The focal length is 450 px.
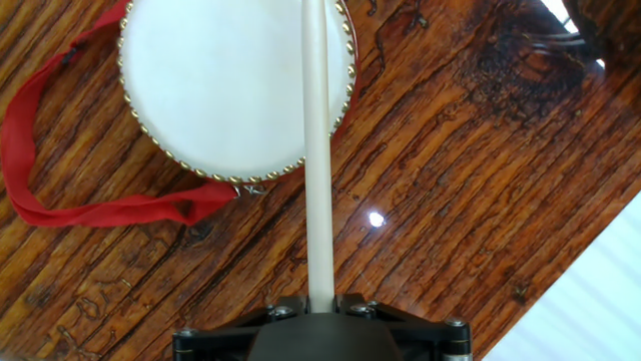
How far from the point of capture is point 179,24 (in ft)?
0.993

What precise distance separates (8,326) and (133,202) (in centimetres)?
19.9

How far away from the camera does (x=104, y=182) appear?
0.435 metres

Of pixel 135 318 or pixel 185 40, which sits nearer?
pixel 185 40

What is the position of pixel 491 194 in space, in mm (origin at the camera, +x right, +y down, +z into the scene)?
(167, 7, 455)

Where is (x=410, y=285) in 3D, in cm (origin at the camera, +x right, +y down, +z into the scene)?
(8.9, 10.2, 47.0)

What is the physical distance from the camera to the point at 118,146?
42.9 centimetres

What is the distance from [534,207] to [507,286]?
87 mm

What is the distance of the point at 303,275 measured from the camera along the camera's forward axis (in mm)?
463

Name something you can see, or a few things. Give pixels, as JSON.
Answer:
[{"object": "pale drumstick", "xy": [316, 150]}]

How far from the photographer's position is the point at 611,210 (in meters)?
0.464

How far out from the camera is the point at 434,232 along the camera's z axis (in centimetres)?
46.0

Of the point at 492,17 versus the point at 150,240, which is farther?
the point at 150,240

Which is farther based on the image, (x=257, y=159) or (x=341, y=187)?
(x=341, y=187)

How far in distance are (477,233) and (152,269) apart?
330mm

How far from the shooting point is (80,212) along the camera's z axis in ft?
1.395

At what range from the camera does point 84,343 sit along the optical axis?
467 mm

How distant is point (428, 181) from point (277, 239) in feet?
0.527
